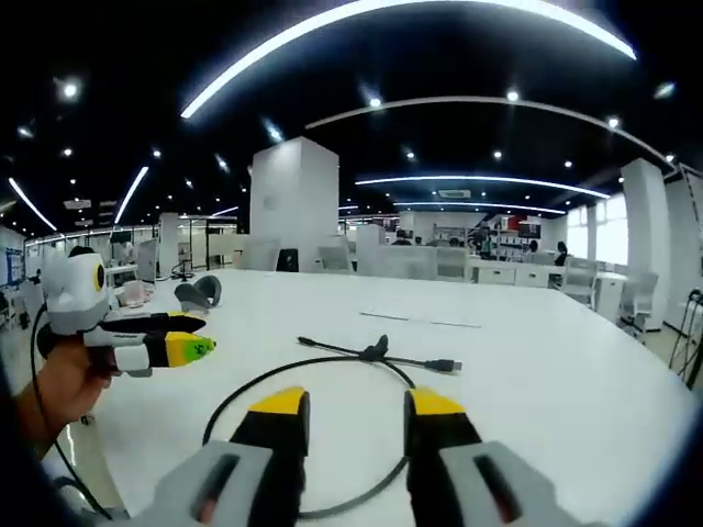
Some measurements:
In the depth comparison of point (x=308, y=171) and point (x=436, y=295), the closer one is point (x=436, y=295).
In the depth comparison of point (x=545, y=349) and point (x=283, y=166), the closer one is point (x=545, y=349).
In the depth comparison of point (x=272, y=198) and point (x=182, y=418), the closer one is point (x=182, y=418).
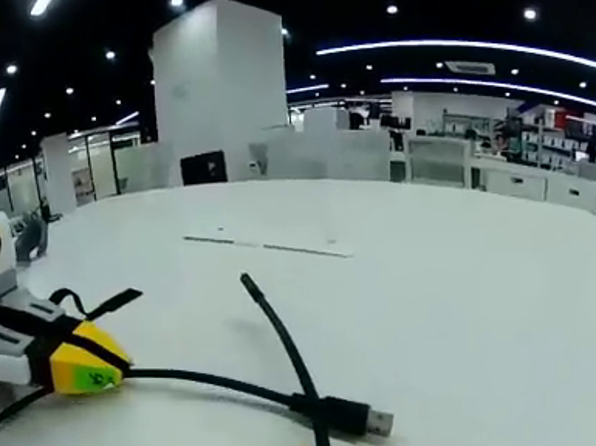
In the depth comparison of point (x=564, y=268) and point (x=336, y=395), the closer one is point (x=336, y=395).
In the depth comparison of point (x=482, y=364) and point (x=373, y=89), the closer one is point (x=482, y=364).
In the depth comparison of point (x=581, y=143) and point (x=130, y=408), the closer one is point (x=130, y=408).
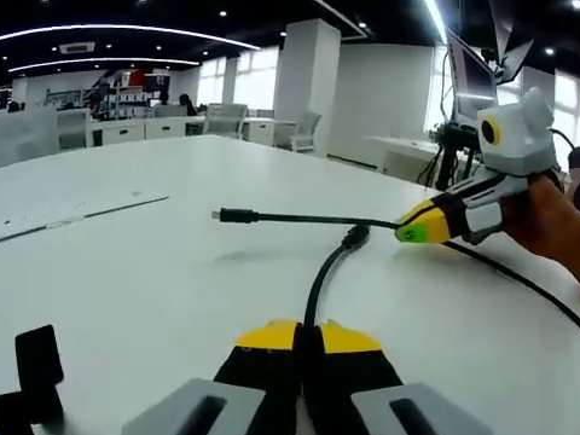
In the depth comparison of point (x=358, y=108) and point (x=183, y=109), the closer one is point (x=183, y=109).
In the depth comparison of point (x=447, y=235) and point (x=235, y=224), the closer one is point (x=447, y=235).
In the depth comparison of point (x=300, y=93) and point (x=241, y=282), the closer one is point (x=241, y=282).
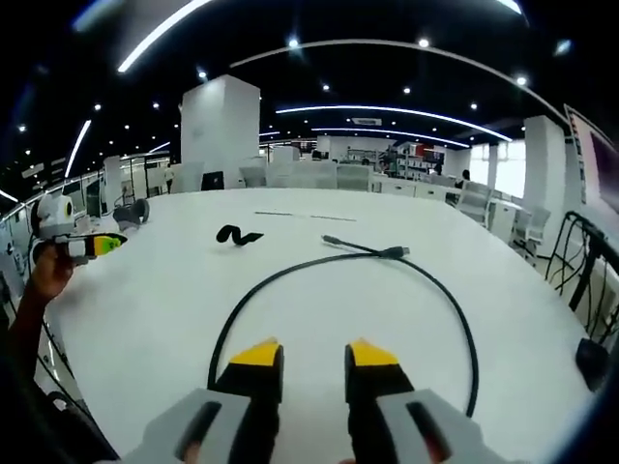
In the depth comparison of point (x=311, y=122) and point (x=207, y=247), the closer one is point (x=207, y=247).
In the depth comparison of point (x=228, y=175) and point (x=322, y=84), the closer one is point (x=228, y=175).
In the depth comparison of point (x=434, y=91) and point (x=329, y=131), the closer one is point (x=434, y=91).
